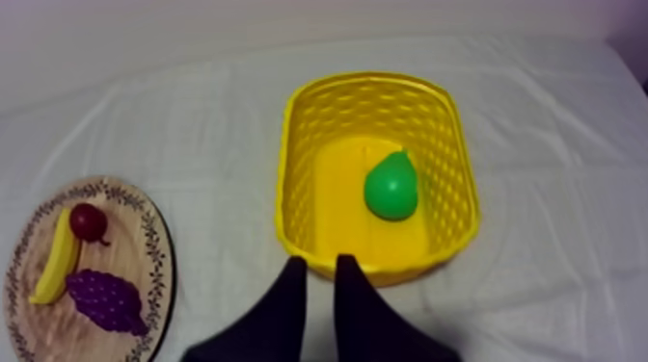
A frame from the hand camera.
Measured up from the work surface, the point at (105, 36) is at 3.3 in.
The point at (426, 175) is 0.7 in above the work surface.
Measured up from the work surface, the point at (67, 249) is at 1.0 in.
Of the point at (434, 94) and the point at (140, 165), the point at (434, 94) is higher.
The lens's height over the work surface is 15.6 in.
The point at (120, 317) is 1.6 in above the work surface.
